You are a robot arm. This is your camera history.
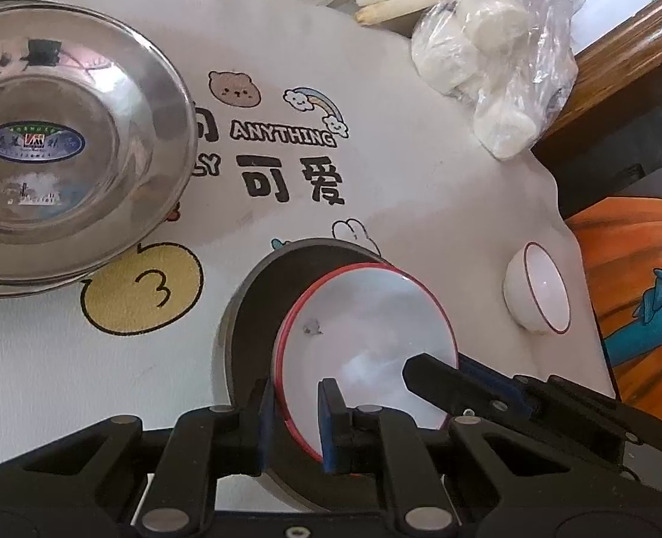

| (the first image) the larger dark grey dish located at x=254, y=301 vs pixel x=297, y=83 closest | The larger dark grey dish located at x=254, y=301. |
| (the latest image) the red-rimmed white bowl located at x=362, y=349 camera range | 19.9 centimeters. |
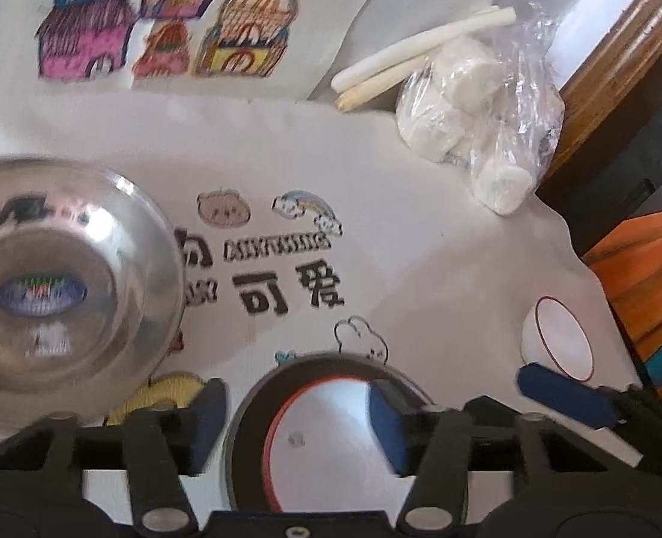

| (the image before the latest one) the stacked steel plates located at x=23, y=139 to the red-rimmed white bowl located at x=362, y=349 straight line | 18.7 centimeters. |
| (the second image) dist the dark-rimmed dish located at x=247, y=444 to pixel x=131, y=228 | 13.5 centimeters. |
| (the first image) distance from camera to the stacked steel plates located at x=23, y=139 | 16.8 centimeters. |
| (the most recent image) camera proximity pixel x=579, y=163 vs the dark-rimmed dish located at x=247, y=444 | The dark-rimmed dish located at x=247, y=444. |
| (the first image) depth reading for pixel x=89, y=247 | 15.6 centimeters. |
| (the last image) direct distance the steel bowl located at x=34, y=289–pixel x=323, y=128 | 31.1 centimeters. |
